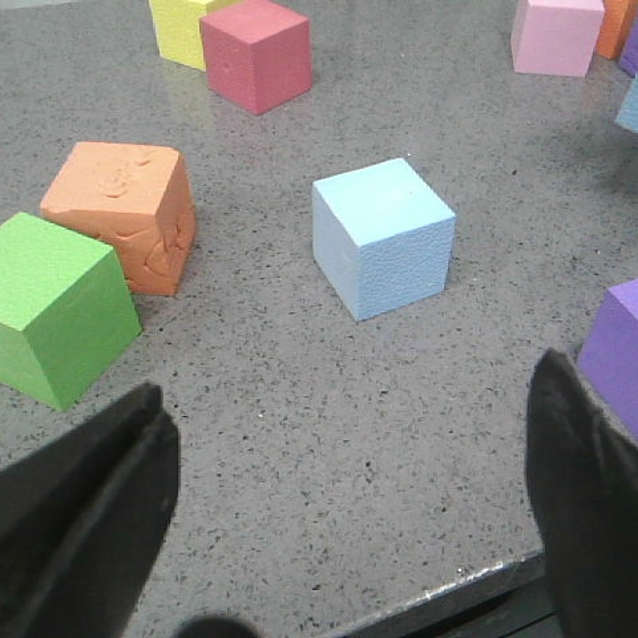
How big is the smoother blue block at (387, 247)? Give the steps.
Actual span ≈ 8.1 cm
Edges: (365, 168), (404, 305)
Span in the image = √((404 − 365)² + (305 − 168)²) = 142 px
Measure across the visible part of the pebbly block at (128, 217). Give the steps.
Actual span ≈ 9.0 cm
Edges: (41, 210), (194, 224)
Span in the image = √((194 − 41)² + (224 − 210)²) = 154 px
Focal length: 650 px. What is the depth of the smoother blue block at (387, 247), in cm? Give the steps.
Depth = focal length × actual span / span in the image = 650 × 8.1 / 142 = 37.1 cm
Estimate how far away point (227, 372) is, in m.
0.341
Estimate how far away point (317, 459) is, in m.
0.308
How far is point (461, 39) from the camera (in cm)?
62.1
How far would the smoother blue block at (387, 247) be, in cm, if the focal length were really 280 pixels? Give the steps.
Depth = focal length × actual span / span in the image = 280 × 8.1 / 142 = 16.0 cm
